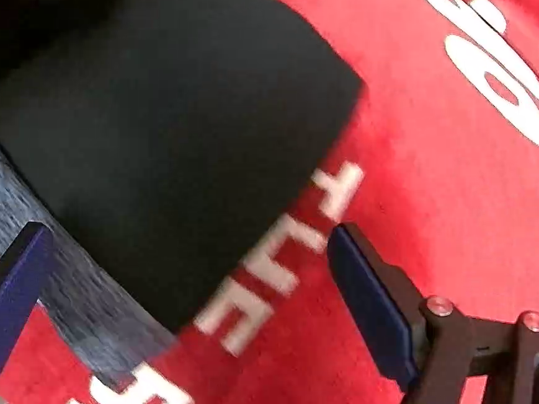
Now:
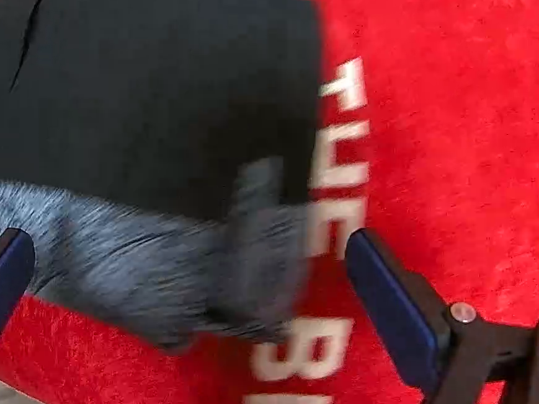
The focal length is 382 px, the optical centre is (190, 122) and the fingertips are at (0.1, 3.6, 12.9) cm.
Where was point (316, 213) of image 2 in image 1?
[228, 294]
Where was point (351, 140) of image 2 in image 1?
[305, 248]
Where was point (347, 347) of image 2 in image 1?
out of view
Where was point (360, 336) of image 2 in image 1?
out of view
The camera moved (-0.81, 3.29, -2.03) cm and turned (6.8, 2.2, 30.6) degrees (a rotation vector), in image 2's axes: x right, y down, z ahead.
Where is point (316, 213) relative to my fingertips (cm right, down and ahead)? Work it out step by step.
In image 1: (228, 294)
Lens distortion: significant, but it mostly cancels in the depth
Corrected for the turn = (228, 294) rotated by (-6.8, -2.2, -30.6) degrees = (314, 305)
Shift in y = 305 - 213 = 92 px
Pixels from centre = 305 - 122 = 183 px
Depth = (focal length * move down - pixels from centre * move ahead) / shift = (382 * 3.29 - 183 * (-2.03)) / 92 = (1256.78 - (-371.49)) / 92 = 1628.27 / 92 = 17.7 cm
Right of the camera: about 6.2 cm
Down from the camera: about 4.5 cm
From the fingertips = (right, down, depth) - fingertips = (6.2, 4.5, 17.7) - (0.1, 3.6, 12.9) = (6.1, 0.9, 4.8) cm
Is that point where the fingertips would close? no
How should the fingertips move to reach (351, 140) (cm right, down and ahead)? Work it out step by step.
In image 1: (305, 248)
Lens distortion: significant, but it mostly cancels in the depth
Corrected for the turn = (305, 248) rotated by (-6.8, -2.2, -30.6) degrees = (355, 220)
Shift in y = 220 - 140 = 80 px
Pixels from centre = 220 - 122 = 98 px
Depth = (focal length * move down - pixels from centre * move ahead) / shift = (382 * 3.29 - 98 * (-2.03)) / 80 = (1256.78 - (-198.94)) / 80 = 1455.72 / 80 = 18.2 cm
Right of the camera: about 8.2 cm
Down from the camera: about 0.9 cm
From the fingertips = (right, down, depth) - fingertips = (8.2, 0.9, 18.2) - (0.1, 3.6, 12.9) = (8.1, -2.7, 5.3) cm
Is that point where the fingertips would close? no
